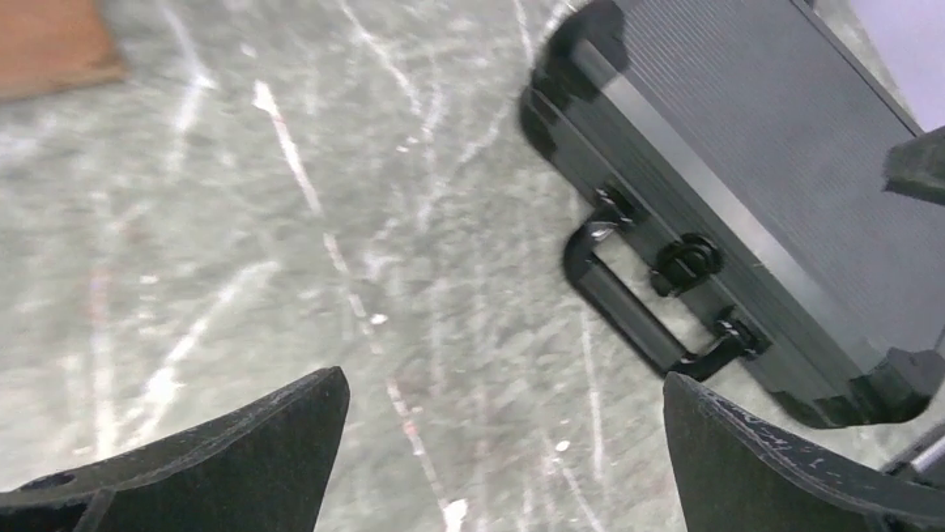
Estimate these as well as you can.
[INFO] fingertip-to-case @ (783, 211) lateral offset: Right: 16.5 centimeters
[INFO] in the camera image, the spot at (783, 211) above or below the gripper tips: Above
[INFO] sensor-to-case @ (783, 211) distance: 35.1 centimeters
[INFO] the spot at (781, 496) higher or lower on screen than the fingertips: Lower
